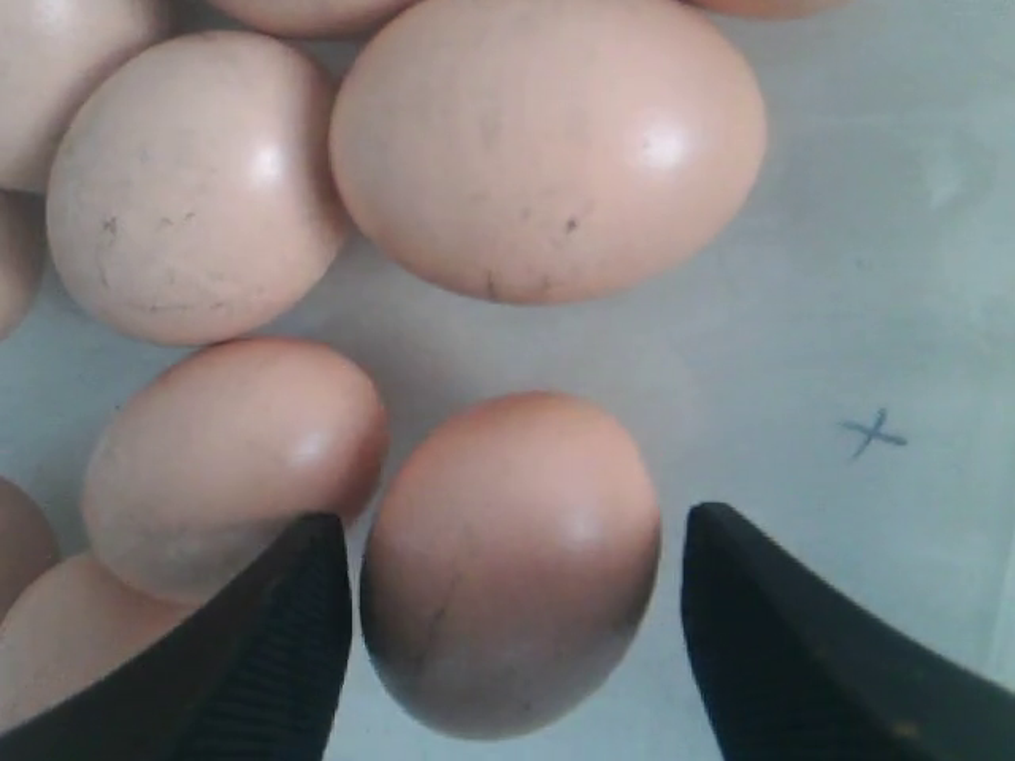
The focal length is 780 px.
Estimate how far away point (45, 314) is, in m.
0.178
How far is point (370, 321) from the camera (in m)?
0.151
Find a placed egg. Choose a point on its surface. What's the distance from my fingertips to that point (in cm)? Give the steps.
Where the fingertips would meet: pixel (514, 570), depth ≈ 12.0 cm
Placed egg: pixel (513, 562), depth ≈ 9.8 cm
Forward = object depth − fingertip depth = 9.8 − 12.0 = -2.2 cm
Right of the fingertips ≈ -0.1 cm
Down from the fingertips ≈ -0.7 cm
Straight-line distance = √(forward² + right² + down²) = √((-2.2)² + (-0.1)² + (-0.7)²) = 2.3 cm
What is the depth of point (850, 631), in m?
0.081
